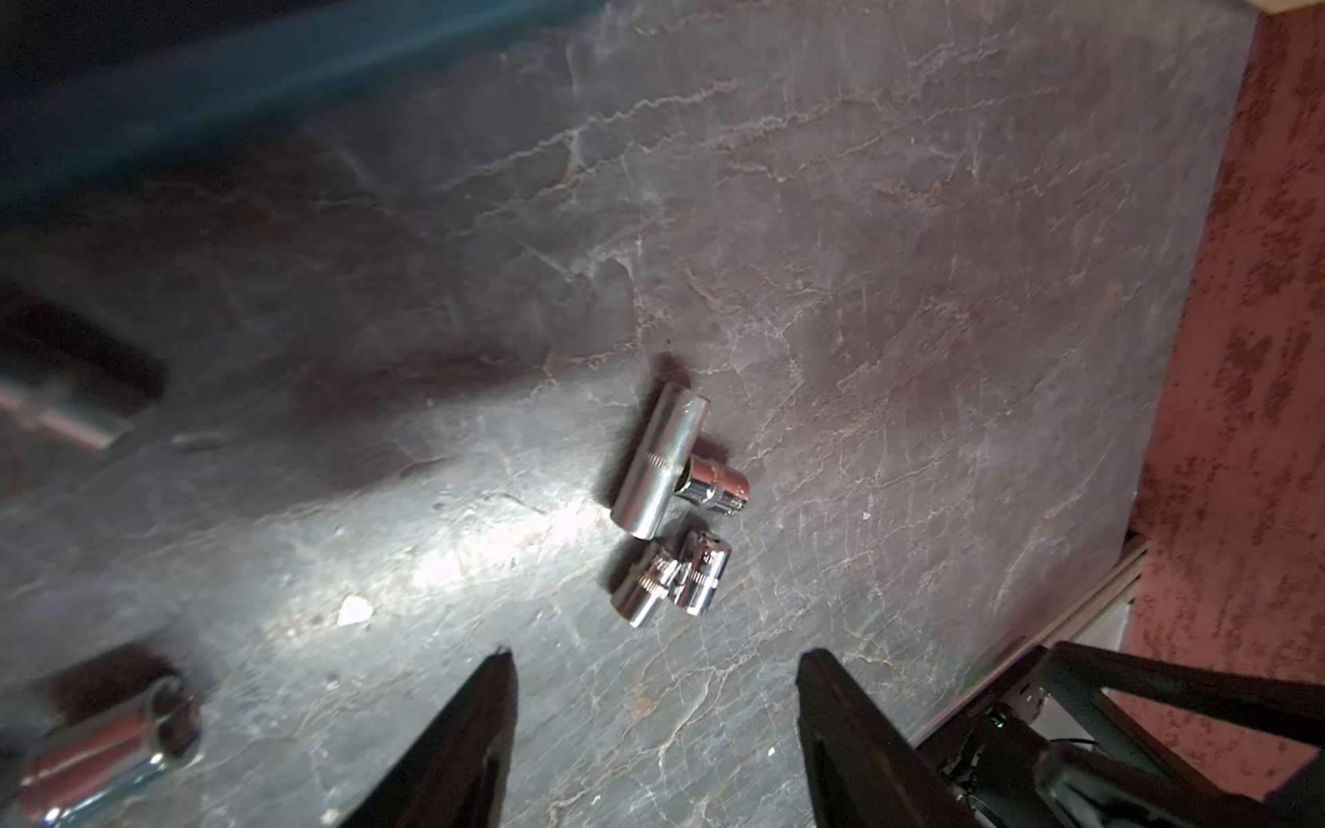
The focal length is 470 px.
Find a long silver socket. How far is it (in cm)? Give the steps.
Pixel: (678, 412)
Endpoints: (628, 531), (690, 390)
Apparent size = sqrt((690 - 628)^2 + (531 - 390)^2) = 154 px
Actual size ≈ 4.7 cm
Distance = focal length * actual size / apparent size = 470 * 4.7 / 154 = 14.3 cm
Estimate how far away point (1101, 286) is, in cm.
30.8
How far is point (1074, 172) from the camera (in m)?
0.259
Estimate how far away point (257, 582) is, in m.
0.117
